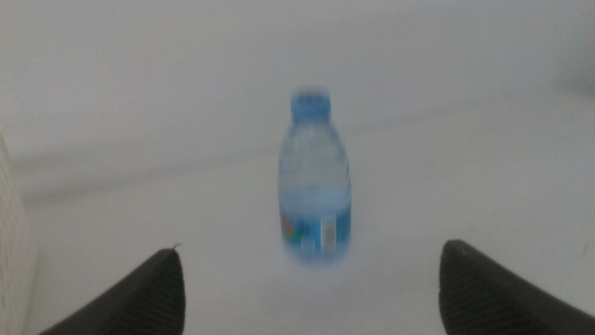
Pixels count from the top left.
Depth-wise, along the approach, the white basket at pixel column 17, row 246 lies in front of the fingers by 0.222 meters.
